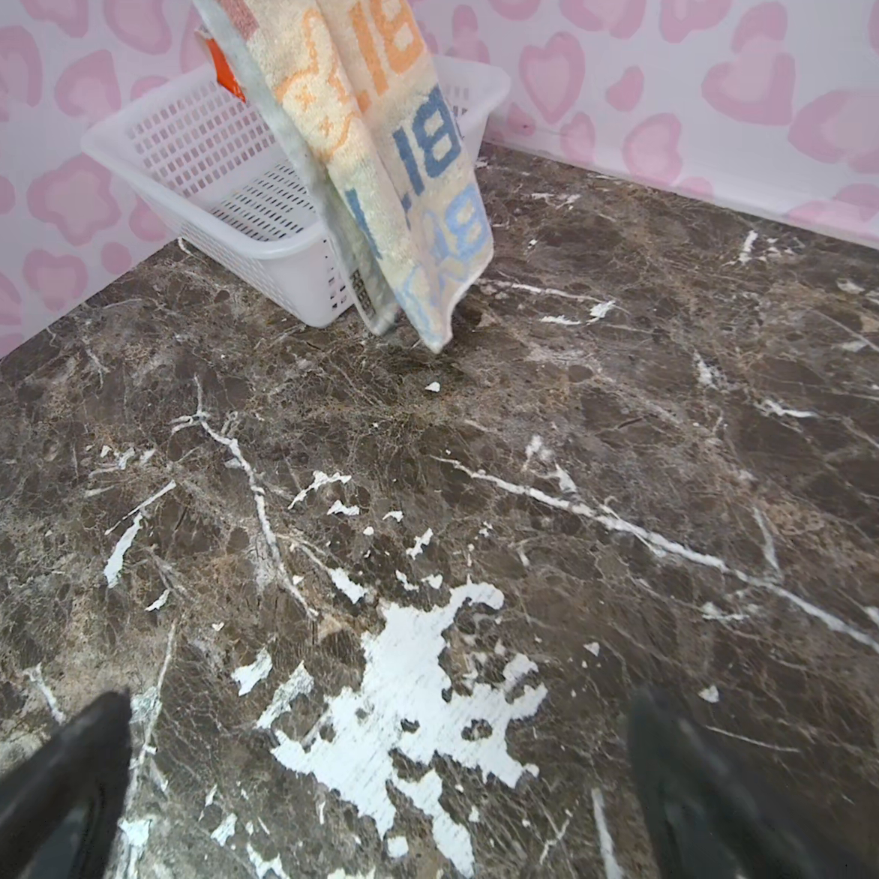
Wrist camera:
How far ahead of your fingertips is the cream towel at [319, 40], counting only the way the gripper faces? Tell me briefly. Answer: Looks like 23.9 centimetres.
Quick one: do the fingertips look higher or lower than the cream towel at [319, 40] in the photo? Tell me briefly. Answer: In the photo, the fingertips appear lower than the cream towel at [319, 40].
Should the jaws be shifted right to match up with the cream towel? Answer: No.
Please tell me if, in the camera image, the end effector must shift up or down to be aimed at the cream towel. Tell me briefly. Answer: Up, in the camera frame.
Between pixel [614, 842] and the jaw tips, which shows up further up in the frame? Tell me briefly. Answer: In the frame, the jaw tips appear further up.
